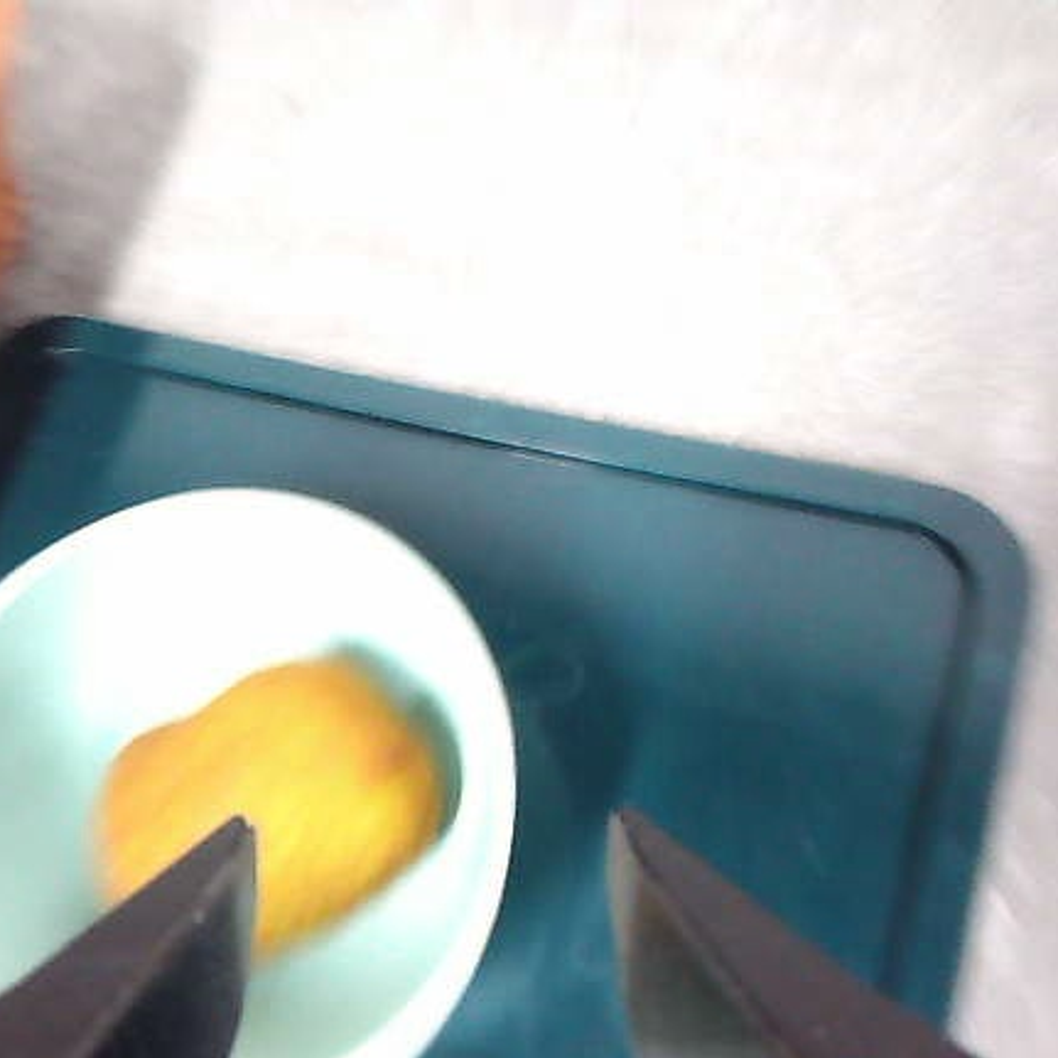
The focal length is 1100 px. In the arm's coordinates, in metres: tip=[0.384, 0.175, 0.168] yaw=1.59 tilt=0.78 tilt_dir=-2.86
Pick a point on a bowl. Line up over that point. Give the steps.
Bowl: pixel (40, 740)
Spot straight below the gripper: (576, 937)
Offset right in the image ~ -0.109 m
Offset up in the image ~ 0.039 m
Image right, in the arm's axes = (cos(yaw), sin(yaw)) = (cos(1.59), sin(1.59)) = (-0.019, 1.000)
Image up, in the arm's axes = (-sin(yaw), cos(yaw)) = (-1.000, -0.019)
Move = offset right * image right + offset up * image up = -0.109 * (-0.019, 1.000) + 0.039 * (-1.000, -0.019) = (-0.037, -0.110) m
New position = tip + move = (0.384, 0.175) + (-0.037, -0.110) = (0.347, 0.065) m
Distance to move = sqrt((-0.037)**2 + (-0.110)**2) = 0.116 m
Lined up to begin with (within 0.02 m)? 0.116 >= 0.02, so no
